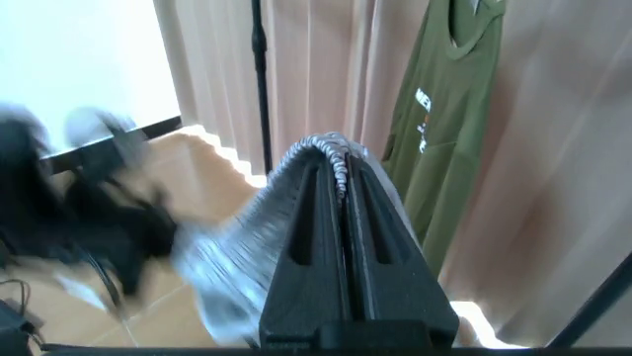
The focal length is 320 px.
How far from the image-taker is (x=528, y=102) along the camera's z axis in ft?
1.842

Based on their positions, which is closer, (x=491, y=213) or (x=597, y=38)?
(x=597, y=38)

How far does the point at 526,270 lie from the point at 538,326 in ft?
0.540

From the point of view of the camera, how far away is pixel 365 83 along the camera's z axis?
738 millimetres

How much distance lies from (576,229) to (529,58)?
1.130ft

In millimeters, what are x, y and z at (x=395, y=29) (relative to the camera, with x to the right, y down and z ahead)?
(163, -295, 633)

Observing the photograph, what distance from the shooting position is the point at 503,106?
591 mm

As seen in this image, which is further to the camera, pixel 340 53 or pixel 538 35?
pixel 340 53

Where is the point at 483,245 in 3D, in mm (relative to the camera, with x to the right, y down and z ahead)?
(406, 162, 762)

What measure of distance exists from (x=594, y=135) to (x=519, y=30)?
215 millimetres

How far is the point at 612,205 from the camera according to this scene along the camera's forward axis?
1.810ft

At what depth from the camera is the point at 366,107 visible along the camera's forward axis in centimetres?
76.1

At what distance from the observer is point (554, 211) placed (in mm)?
621

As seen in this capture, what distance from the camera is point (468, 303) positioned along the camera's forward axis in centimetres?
87.5

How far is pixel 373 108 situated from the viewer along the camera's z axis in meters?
0.754

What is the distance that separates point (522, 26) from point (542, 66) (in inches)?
2.92

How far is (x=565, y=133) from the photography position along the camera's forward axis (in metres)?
0.545

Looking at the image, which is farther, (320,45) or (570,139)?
(320,45)

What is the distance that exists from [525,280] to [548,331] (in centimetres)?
14.2

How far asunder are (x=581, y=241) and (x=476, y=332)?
1.408 ft

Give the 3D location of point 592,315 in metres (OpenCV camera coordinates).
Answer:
(0.450, 0.222, 0.509)
